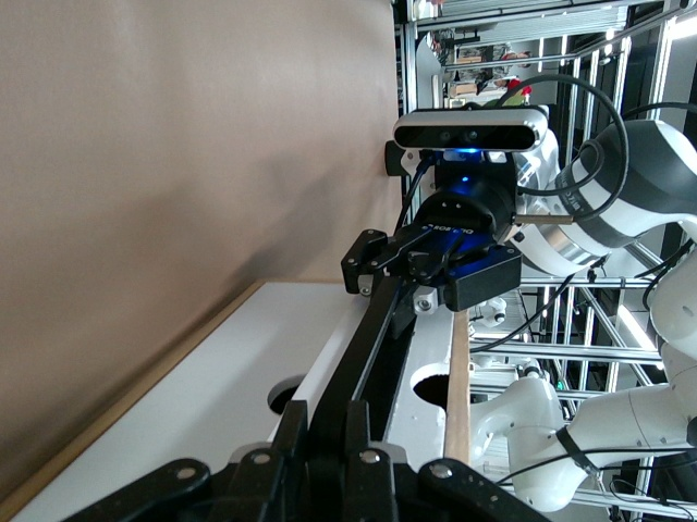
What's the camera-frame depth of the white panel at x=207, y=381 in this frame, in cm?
around 28.0 cm

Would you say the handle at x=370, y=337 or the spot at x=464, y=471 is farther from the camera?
the handle at x=370, y=337

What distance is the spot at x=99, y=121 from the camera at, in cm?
around 24.2 cm

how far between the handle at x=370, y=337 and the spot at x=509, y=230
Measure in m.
around 0.202 m

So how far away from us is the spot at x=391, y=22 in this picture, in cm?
around 124.0 cm

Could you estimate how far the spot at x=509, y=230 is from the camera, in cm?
around 34.6 cm

